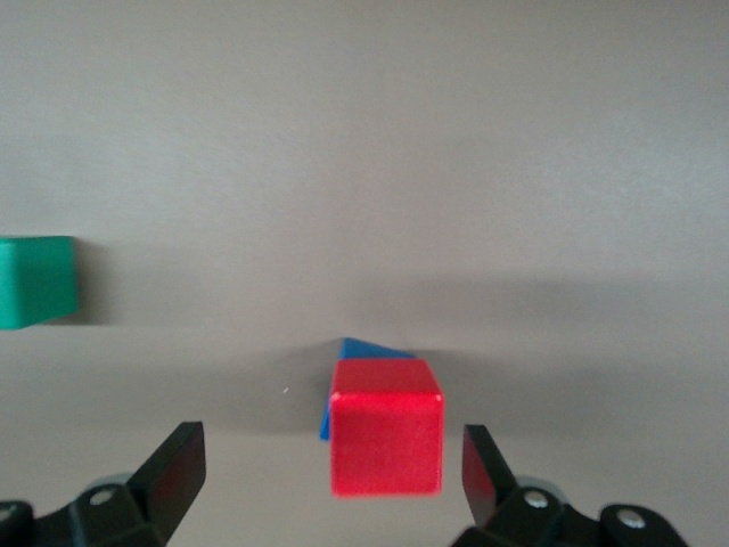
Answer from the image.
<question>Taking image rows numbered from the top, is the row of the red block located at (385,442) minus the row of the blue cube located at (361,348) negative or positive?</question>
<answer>Positive</answer>
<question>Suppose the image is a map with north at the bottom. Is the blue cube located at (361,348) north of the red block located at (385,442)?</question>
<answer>No</answer>
